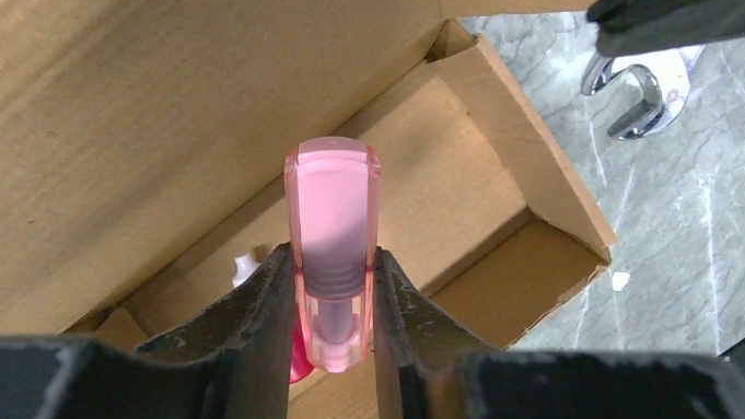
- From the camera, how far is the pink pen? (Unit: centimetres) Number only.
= 12
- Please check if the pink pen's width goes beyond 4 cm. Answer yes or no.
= No
